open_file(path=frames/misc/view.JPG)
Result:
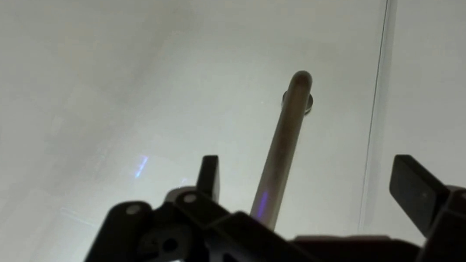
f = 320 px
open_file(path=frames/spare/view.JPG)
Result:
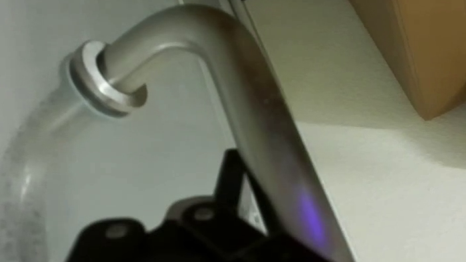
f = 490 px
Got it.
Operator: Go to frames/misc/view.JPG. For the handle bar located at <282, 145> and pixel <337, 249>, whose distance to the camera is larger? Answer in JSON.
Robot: {"answer": "handle bar located at <282, 145>"}
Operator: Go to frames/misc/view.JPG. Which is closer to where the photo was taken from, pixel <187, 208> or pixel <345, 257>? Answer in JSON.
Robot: {"answer": "pixel <345, 257>"}
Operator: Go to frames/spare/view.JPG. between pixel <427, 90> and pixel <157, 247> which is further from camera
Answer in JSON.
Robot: {"answer": "pixel <427, 90>"}
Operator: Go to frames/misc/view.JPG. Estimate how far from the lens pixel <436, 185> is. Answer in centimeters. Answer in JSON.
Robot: {"answer_cm": 12.3}
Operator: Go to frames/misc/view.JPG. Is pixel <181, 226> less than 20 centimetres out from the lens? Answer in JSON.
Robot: {"answer": true}
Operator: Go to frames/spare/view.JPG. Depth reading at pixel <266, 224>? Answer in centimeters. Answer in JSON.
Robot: {"answer_cm": 13.9}
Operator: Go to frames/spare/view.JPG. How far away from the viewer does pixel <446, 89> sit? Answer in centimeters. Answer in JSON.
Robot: {"answer_cm": 79.9}
